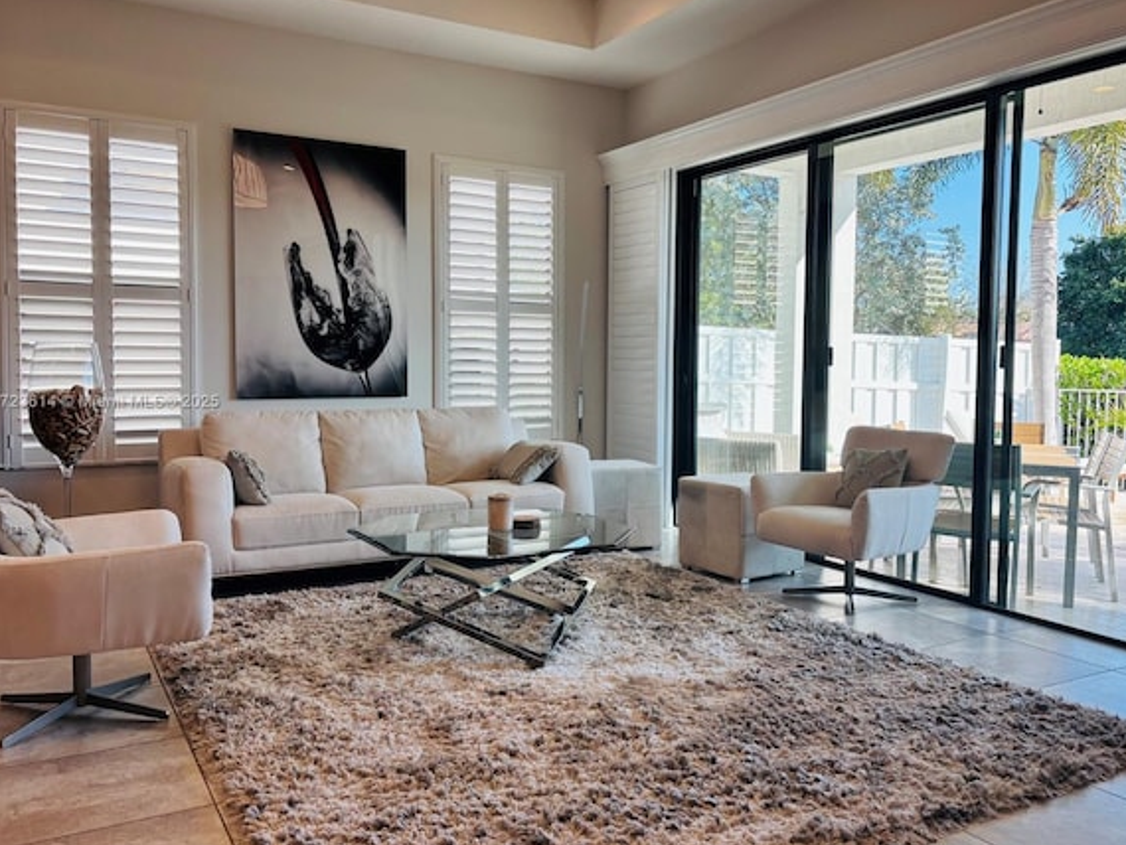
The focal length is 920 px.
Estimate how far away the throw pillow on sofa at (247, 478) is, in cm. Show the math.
Opposite edges: (238, 450), (255, 506)
Actual size ≈ 28.4 cm
Size in the image = √((255 − 238)² + (506 − 450)²) = 59 px
Distance = focal length × actual size ÷ size in the image = 920 × 28.4 ÷ 59 = 442.8 cm
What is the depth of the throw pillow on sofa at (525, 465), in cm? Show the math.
Opposite edges: (495, 463), (556, 462)
Actual size ≈ 34.6 cm
Size in the image = √((556 − 495)² + (463 − 462)²) = 61 px
Distance = focal length × actual size ÷ size in the image = 920 × 34.6 ÷ 61 = 521.8 cm
